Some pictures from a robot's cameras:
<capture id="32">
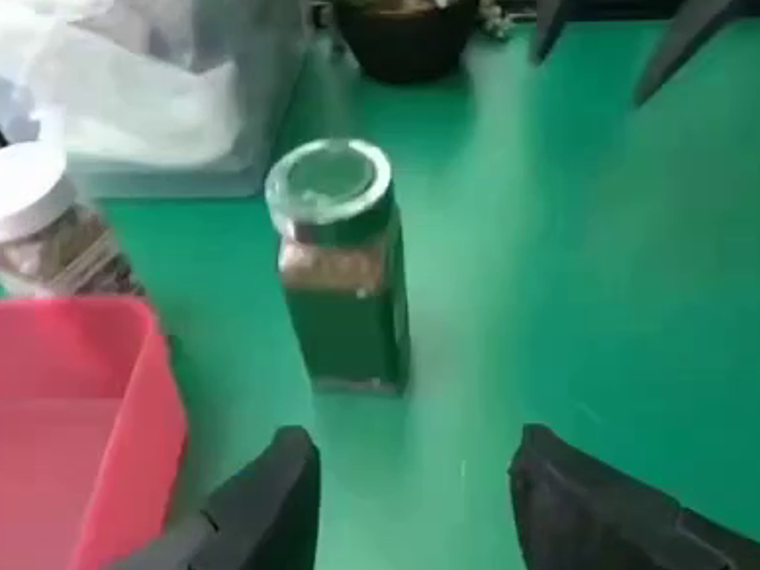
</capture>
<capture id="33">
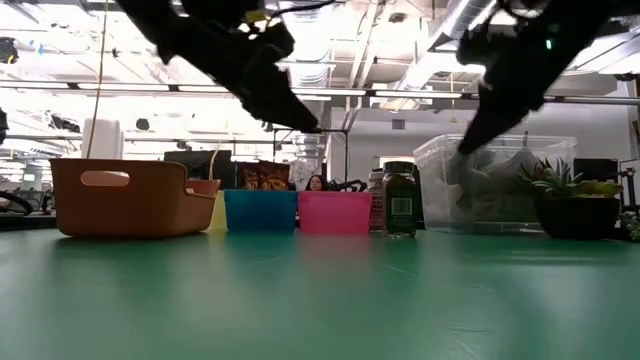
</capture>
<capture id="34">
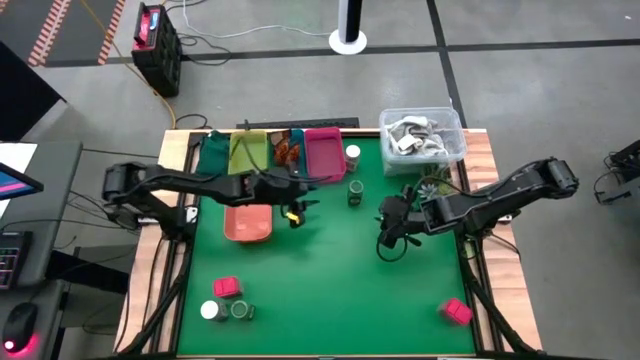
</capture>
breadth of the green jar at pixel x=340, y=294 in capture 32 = 45 mm
